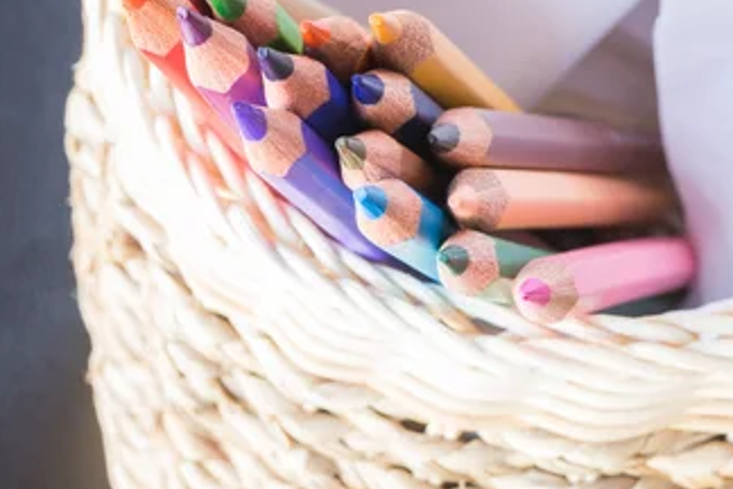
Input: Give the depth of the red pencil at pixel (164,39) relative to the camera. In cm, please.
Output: 27.9 cm
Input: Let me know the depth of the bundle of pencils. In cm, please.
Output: 29.9 cm
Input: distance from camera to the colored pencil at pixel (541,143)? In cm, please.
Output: 32.0 cm
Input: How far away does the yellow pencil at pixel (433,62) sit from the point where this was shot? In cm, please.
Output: 30.5 cm
